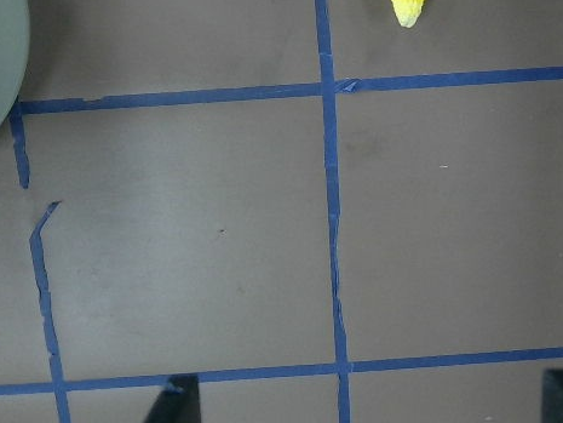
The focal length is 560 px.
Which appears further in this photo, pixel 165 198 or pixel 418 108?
pixel 165 198

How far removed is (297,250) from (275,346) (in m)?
0.09

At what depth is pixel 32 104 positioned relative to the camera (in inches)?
17.64

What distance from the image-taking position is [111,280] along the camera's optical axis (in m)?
0.48

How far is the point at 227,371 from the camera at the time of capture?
1.632 feet

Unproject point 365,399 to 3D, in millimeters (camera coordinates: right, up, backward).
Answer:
(74, -165, -498)

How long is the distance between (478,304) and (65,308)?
0.35m

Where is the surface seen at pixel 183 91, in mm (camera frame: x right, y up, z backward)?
(-76, 93, -440)

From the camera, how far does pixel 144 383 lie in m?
0.50

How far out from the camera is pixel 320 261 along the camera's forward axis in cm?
46.9

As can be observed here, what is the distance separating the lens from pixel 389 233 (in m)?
0.46

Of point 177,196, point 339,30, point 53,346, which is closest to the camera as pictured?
point 339,30

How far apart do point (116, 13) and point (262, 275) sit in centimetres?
23.4

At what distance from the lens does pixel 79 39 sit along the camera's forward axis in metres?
0.43

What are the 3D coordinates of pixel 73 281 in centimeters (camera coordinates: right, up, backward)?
(-17.2, -5.8, -48.4)

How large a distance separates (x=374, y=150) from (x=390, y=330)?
0.15 metres

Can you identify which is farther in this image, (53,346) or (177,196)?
(53,346)

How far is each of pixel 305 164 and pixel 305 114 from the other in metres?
0.04

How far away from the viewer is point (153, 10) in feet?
1.40

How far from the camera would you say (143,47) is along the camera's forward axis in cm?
43.3

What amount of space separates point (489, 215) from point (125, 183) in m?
0.30

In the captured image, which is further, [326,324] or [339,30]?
[326,324]

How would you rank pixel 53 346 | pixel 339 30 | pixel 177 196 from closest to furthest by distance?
pixel 339 30
pixel 177 196
pixel 53 346
